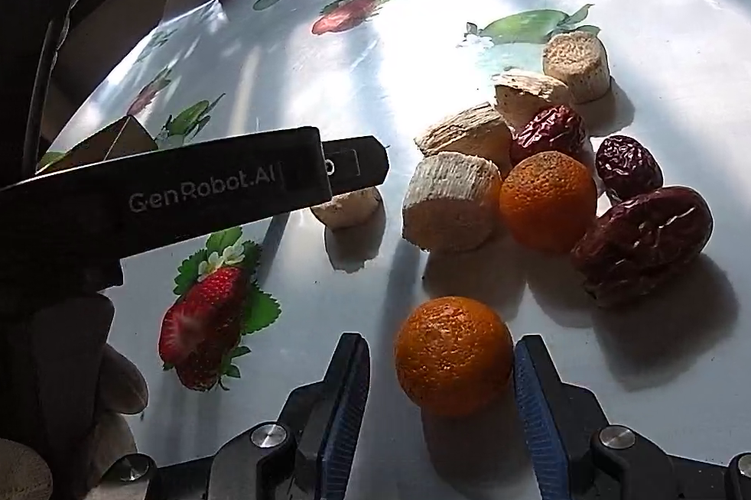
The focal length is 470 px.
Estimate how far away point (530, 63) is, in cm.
21.4
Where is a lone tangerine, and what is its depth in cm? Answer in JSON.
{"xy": [454, 356], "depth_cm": 11.4}
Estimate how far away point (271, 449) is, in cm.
7.3
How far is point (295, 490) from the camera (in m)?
0.068
